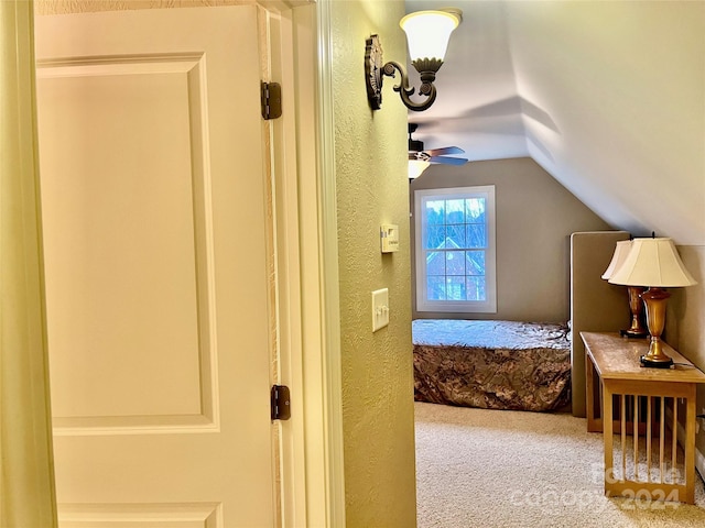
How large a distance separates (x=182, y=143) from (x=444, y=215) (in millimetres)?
4947

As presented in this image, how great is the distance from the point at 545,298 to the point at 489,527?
353cm

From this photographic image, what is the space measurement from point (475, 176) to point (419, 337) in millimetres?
2280

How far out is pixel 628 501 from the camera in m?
2.58

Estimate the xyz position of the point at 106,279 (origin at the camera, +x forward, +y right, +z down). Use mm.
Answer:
(1104, -578, 38)

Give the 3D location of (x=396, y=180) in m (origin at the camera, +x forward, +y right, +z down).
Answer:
(1.74, 0.16, -0.31)

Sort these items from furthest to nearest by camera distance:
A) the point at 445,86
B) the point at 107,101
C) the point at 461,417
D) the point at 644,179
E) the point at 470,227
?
the point at 470,227, the point at 461,417, the point at 445,86, the point at 644,179, the point at 107,101

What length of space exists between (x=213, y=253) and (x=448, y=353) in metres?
3.36

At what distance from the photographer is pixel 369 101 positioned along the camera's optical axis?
1438 mm

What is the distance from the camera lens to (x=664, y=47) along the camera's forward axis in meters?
1.40

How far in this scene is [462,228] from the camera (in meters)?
5.73

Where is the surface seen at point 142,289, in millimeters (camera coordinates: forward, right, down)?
(1107, -494, 61)

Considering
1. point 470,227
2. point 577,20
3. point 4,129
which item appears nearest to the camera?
point 4,129

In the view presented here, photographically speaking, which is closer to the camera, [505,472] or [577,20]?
[577,20]

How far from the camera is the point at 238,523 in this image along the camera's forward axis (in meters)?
1.10

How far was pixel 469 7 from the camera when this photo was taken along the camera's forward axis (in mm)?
2012

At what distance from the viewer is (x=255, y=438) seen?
1093mm

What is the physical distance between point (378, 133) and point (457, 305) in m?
4.48

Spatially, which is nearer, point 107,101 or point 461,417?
point 107,101

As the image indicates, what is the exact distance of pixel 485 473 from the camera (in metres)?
2.92

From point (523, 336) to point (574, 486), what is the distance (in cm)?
182

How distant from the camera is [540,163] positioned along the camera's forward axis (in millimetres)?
5242

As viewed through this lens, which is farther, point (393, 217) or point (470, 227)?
point (470, 227)
